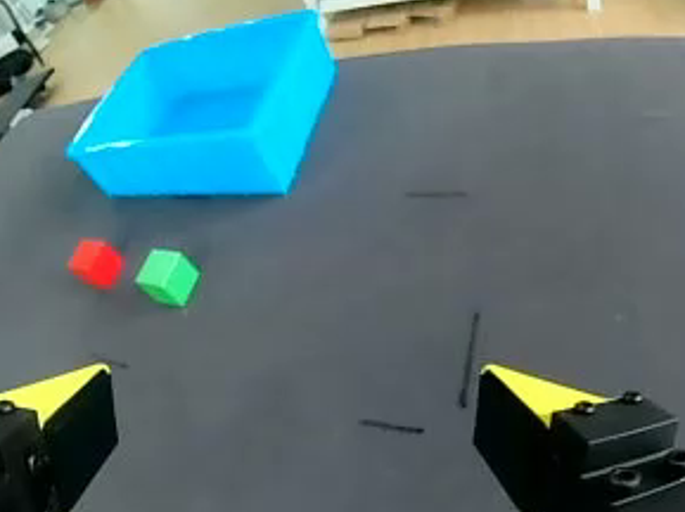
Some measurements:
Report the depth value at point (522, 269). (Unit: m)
Depth: 0.294 meters.

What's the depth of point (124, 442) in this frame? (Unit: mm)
It's roughly 309 millimeters from the lens.

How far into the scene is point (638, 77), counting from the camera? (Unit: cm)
Estimated at 34.1 centimeters.

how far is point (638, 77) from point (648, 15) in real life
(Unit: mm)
Just about 1507 millimeters.

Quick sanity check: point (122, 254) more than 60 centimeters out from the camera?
no

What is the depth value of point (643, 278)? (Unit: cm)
25.9 centimeters or so.

